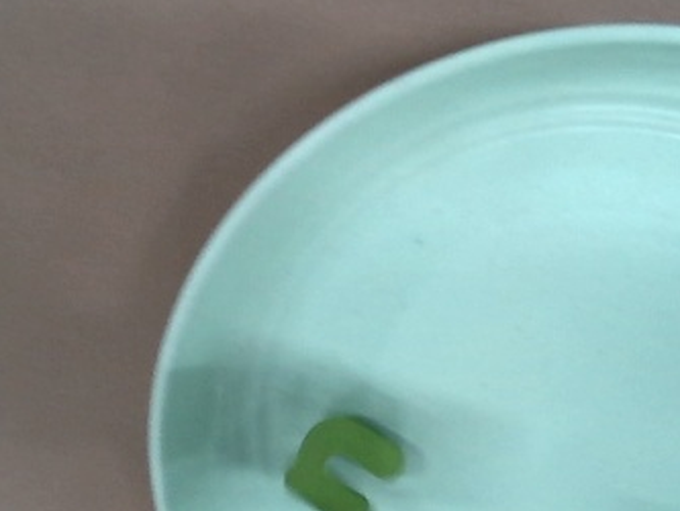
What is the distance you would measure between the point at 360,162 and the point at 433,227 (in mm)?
22

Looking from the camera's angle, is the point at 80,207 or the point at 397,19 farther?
the point at 80,207

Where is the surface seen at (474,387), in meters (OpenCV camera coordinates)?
(0.032, 0.031, 0.185)

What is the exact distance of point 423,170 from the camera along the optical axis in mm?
169

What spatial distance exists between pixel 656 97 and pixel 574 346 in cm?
5.8

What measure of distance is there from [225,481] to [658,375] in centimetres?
10.5

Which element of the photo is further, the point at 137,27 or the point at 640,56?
the point at 137,27

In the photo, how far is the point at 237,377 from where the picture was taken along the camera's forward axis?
0.187m

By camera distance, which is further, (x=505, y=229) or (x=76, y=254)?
(x=76, y=254)

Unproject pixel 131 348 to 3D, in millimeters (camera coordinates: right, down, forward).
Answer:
(-52, 24, 200)

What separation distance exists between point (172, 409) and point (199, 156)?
0.058 meters

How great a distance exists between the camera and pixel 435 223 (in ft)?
0.570

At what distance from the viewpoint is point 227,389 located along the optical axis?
7.37 inches

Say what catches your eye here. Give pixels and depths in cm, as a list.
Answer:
- green letter (323, 462): 19.0 cm
- plate (623, 315): 17.5 cm

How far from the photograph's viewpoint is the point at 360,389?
0.616ft

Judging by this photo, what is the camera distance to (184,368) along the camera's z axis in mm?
180

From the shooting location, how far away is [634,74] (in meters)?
0.153

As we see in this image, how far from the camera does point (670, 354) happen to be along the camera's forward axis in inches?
6.92
